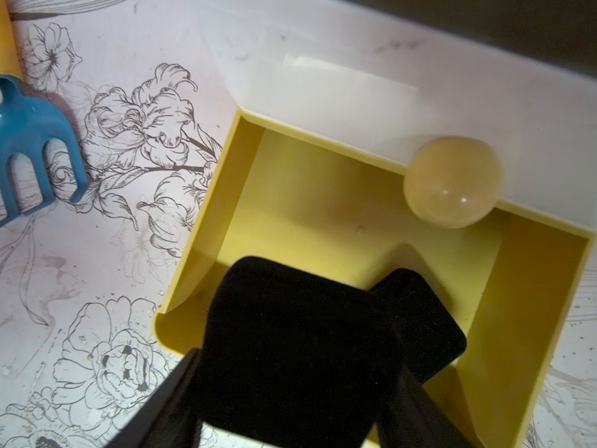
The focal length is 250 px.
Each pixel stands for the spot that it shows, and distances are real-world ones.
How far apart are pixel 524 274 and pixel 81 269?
1.034 feet

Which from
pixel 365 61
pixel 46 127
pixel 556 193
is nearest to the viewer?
pixel 365 61

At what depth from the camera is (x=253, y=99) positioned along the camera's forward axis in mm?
107

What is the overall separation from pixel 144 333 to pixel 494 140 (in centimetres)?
23.7

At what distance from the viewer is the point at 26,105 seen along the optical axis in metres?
0.19

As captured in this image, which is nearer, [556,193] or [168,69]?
[556,193]

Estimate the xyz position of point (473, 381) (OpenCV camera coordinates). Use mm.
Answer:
(114, 96, 169)

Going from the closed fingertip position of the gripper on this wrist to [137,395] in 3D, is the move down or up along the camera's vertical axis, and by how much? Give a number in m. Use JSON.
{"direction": "down", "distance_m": 0.074}

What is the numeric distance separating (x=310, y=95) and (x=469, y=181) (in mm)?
58

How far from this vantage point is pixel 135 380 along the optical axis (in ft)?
0.63

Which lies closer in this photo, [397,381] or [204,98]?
[397,381]

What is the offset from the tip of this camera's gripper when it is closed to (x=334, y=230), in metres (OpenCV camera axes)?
(0.029, -0.045, 0.095)

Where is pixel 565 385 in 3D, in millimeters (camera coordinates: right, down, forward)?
(193, 108, 189)

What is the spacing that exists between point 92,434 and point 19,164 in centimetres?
20.8

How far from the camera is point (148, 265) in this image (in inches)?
7.67

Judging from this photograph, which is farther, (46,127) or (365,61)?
(46,127)

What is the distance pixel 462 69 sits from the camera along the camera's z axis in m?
0.06

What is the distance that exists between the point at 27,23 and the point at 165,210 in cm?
19.3

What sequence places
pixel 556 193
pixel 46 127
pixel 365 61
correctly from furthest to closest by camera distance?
pixel 46 127 > pixel 556 193 > pixel 365 61

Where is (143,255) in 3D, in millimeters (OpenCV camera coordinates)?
(-122, 23, 195)

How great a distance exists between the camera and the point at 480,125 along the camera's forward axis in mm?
76

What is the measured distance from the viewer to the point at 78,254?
0.643 ft

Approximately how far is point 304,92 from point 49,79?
246 mm

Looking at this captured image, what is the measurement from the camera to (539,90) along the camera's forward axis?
0.199 ft

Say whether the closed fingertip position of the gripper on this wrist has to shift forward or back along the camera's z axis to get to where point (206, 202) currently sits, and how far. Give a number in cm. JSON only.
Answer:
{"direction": "forward", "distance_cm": 3.4}

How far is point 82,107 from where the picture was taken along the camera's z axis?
0.654ft

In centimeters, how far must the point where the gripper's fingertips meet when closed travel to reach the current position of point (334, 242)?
10.5
